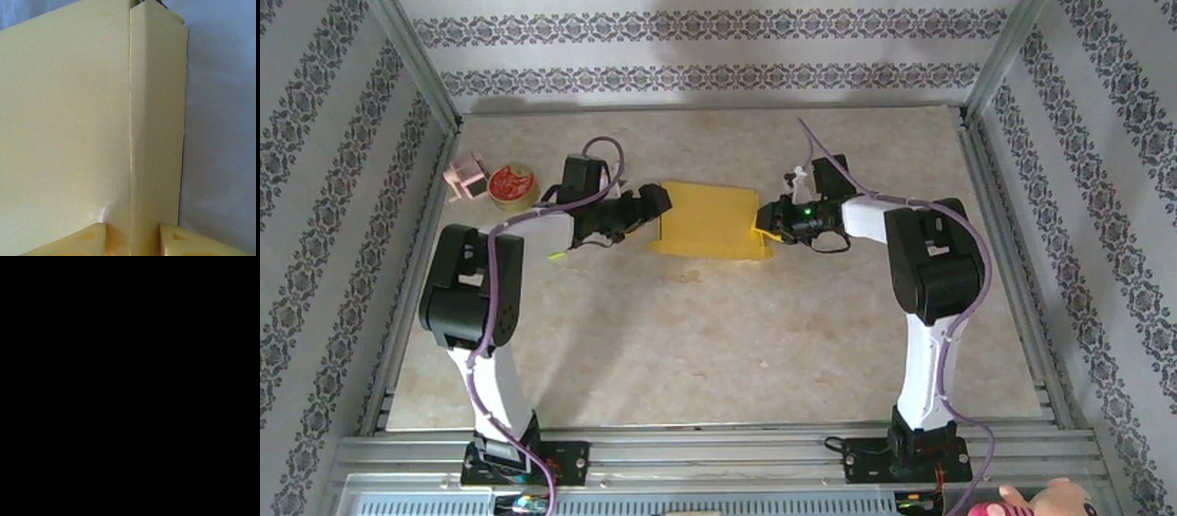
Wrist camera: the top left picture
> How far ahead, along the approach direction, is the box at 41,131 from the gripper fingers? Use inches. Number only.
1.3
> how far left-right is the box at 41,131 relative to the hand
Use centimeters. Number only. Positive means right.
-4.2
